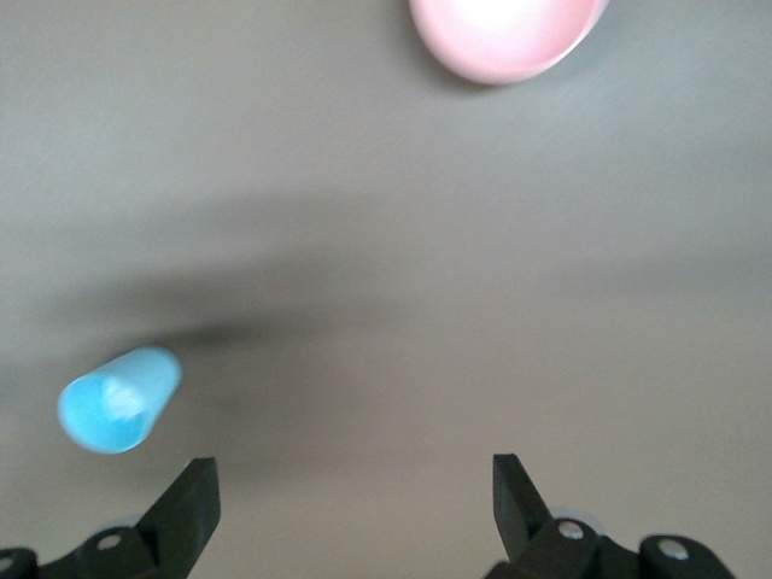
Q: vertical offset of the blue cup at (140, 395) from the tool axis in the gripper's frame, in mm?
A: Down 57 millimetres
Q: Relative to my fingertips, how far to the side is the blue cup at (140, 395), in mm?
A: Left 201 millimetres
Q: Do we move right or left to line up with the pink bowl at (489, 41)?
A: Right
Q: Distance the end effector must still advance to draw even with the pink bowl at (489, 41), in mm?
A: 225 millimetres
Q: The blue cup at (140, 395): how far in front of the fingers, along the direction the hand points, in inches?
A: 9.2 inches
